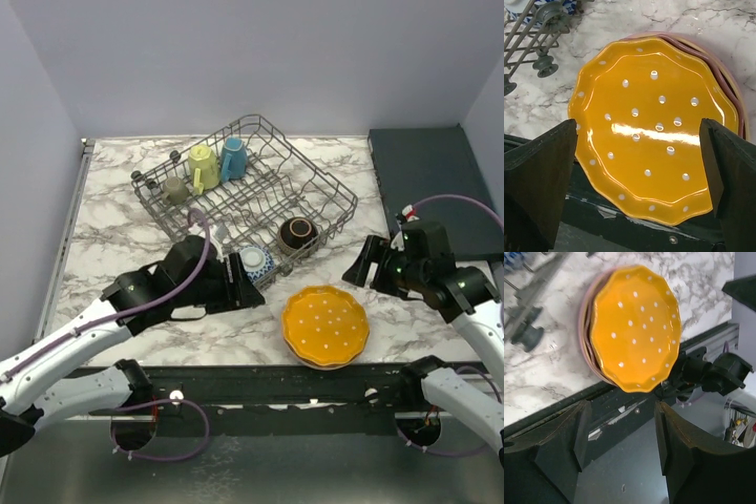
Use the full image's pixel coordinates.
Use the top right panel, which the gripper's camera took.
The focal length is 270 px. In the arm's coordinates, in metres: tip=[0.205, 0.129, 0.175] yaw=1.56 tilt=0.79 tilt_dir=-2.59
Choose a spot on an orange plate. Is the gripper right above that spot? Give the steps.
Orange plate: at (654, 143)
Going straight down, the gripper lands at: (703, 86)
Offset right in the image ≈ -0.051 m
Offset up in the image ≈ -0.067 m
Image right, in the arm's axes = (cos(yaw), sin(yaw)) = (cos(1.56), sin(1.56)) = (0.011, 1.000)
Image up, in the arm's axes = (-sin(yaw), cos(yaw)) = (-1.000, 0.011)
Move = offset right * image right + offset up * image up = -0.051 * (0.011, 1.000) + (-0.067) * (-1.000, 0.011) = (0.066, -0.052) m
Target = tip + move = (0.205, 0.129) + (0.066, -0.052) = (0.271, 0.077) m
Length of the move = sqrt(0.066^2 + (-0.052)^2) = 0.084 m
Lined up (within 0.02 m)? 0.084 >= 0.02, so no
